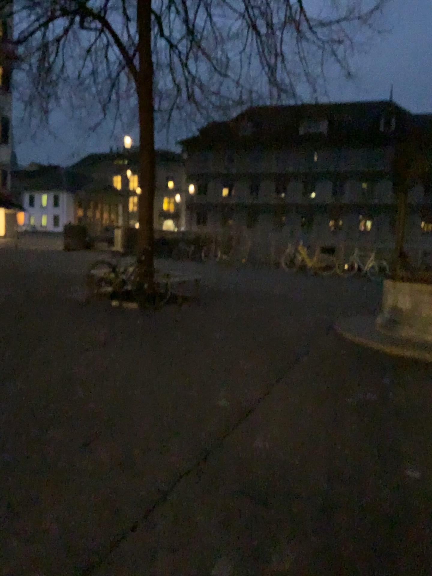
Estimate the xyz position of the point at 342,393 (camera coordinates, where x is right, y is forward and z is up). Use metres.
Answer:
(1.09, 4.15, -0.96)

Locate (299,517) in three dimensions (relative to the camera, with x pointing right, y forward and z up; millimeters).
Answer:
(393, 2264, -1103)

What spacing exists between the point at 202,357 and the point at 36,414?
202cm

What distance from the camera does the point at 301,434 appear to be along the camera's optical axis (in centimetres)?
323

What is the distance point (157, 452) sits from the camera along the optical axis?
2.82 meters

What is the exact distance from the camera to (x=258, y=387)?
420 centimetres

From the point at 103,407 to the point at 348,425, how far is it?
175 cm

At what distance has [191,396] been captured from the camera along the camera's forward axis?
384 centimetres

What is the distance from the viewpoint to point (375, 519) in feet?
7.56

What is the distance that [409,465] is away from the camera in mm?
2895

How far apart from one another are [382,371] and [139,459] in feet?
10.2

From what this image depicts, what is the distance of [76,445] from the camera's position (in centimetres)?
282

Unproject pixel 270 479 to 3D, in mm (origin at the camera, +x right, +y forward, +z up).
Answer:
(295, 2602, -1062)

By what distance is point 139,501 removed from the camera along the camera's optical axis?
231 cm

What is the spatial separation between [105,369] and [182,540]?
2415 millimetres

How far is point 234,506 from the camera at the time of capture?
233 centimetres
